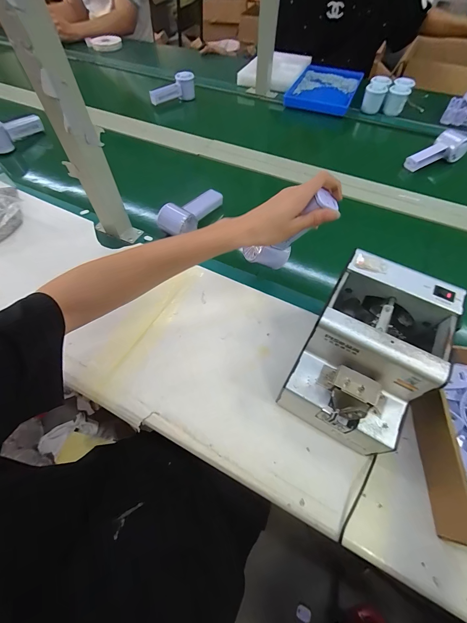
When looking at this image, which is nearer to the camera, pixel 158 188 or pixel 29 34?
pixel 29 34

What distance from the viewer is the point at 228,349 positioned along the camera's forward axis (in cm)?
42.4

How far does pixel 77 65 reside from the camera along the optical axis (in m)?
1.13

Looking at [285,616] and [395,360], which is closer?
[395,360]

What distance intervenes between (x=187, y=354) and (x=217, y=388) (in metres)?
0.07

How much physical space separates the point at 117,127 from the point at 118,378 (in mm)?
763

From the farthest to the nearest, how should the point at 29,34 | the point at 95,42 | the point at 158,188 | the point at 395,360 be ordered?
the point at 95,42 > the point at 158,188 > the point at 29,34 > the point at 395,360

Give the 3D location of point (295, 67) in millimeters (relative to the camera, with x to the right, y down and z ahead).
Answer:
(234, -927, 1050)

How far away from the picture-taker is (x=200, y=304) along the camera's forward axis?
0.46 m

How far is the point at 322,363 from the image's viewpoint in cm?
32.1

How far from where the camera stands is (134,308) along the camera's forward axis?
453mm

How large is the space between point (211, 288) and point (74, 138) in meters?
0.29

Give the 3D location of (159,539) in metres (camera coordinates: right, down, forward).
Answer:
(-0.099, 0.307, 0.372)

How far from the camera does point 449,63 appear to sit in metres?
1.43

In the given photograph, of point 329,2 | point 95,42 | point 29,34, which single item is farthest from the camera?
point 95,42

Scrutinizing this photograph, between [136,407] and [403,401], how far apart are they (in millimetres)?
327

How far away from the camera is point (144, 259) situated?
333mm

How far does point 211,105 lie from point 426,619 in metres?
1.70

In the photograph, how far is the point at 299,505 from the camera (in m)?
0.32

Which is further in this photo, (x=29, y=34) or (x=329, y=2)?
(x=329, y=2)

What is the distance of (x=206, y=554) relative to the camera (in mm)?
376

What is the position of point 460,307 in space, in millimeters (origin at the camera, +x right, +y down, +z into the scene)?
(234, -4, 286)

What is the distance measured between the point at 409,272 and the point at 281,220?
0.521 feet
